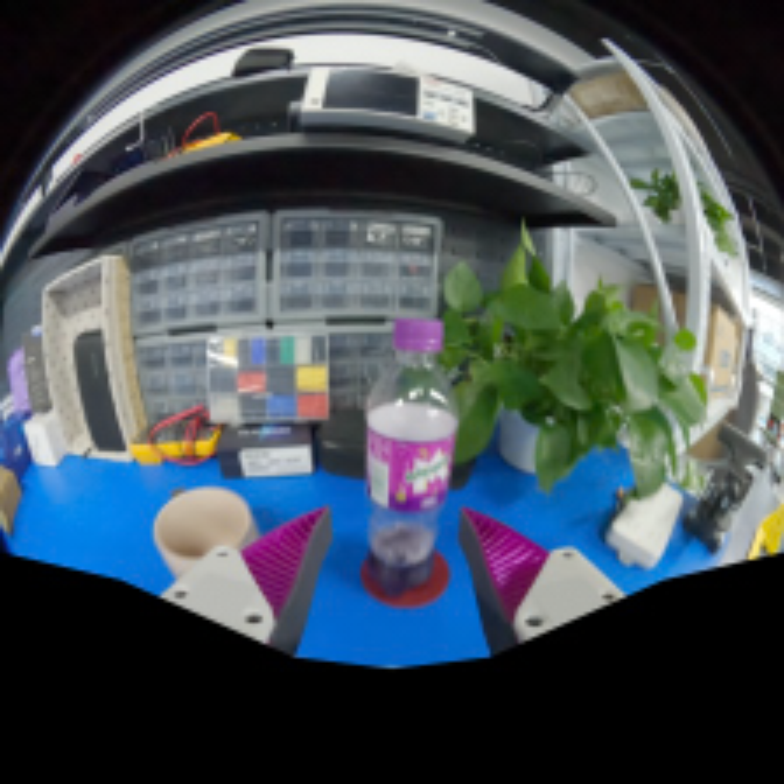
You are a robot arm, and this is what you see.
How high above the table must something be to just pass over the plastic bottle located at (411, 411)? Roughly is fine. Approximately 234 mm
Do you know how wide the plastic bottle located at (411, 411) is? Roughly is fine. Approximately 51 mm
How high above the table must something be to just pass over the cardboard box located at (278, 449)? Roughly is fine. Approximately 52 mm
